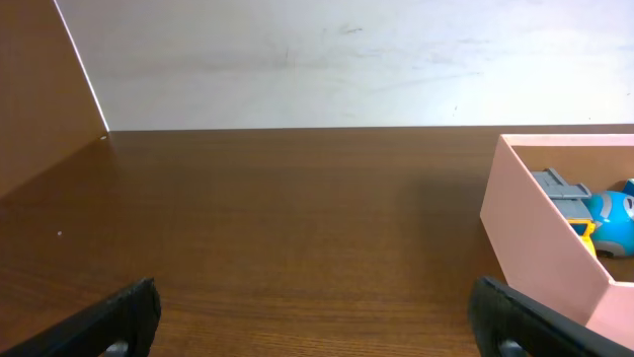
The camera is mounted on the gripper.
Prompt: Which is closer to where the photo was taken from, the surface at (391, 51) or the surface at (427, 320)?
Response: surface at (427, 320)

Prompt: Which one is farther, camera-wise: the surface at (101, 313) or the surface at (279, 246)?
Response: surface at (279, 246)

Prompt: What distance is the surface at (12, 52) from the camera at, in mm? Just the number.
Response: 507

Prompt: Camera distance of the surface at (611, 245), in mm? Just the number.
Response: 294

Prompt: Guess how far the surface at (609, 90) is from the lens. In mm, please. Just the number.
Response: 528

